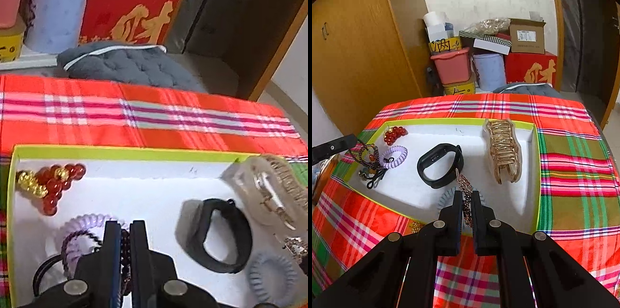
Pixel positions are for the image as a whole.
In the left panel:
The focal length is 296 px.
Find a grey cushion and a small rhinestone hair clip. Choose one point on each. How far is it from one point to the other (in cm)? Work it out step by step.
Grey cushion: at (125, 61), depth ≈ 85.4 cm
Small rhinestone hair clip: at (296, 245), depth ≈ 21.1 cm
Gap in the image plane ≈ 37.8 cm
Depth gap = 85.4 - 21.1 = 64.3 cm
Total distance = √(gap in the image plane² + depth gap²) = √(37.8² + 64.3²) = 74.6 cm
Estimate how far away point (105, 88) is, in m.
0.341
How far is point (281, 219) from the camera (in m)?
0.244
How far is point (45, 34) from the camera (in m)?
0.862
